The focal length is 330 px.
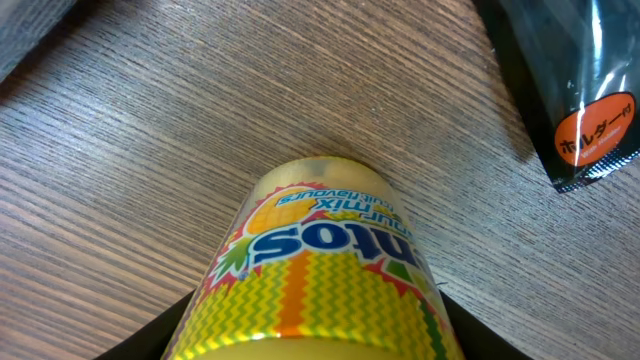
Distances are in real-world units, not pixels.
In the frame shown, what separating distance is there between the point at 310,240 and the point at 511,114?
75 mm

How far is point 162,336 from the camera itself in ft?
0.205

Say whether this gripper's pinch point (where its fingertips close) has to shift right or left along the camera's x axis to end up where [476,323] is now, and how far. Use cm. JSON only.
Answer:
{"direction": "right", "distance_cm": 3.4}

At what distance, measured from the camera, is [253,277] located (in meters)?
0.062

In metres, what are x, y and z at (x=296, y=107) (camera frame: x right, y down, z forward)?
(-0.006, -0.023, 0.102)

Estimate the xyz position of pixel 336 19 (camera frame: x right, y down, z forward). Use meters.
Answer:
(0.006, -0.045, 0.091)

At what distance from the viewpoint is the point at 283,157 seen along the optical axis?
110mm

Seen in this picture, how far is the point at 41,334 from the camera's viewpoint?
15.8 centimetres

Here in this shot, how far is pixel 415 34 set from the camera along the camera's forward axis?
91 millimetres

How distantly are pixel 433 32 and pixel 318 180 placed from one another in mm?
53

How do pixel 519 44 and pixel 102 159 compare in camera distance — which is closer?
pixel 519 44

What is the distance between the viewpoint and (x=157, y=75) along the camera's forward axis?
0.101 metres

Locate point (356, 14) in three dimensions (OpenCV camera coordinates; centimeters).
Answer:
(1.1, -4.6, 9.0)

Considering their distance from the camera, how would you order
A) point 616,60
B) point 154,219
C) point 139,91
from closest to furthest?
point 616,60 < point 139,91 < point 154,219

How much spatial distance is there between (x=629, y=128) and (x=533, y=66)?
30mm

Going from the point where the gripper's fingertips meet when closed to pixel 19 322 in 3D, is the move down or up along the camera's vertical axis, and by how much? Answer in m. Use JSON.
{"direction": "down", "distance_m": 0.034}

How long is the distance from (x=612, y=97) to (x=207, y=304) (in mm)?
104

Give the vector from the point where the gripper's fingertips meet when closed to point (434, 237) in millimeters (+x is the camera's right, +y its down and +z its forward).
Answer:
(43, -14, 24)

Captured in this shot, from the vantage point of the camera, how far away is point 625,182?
0.344 ft

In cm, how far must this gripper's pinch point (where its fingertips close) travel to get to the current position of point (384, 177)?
4.5

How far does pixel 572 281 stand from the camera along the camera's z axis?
0.123 metres

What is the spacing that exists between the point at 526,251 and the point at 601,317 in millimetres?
48

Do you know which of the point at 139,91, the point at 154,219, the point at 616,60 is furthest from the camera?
the point at 154,219

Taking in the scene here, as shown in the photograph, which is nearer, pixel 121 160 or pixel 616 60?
pixel 616 60

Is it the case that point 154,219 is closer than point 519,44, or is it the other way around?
point 519,44

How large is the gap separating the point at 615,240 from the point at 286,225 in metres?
0.120

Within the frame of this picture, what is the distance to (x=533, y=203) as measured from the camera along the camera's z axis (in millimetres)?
110
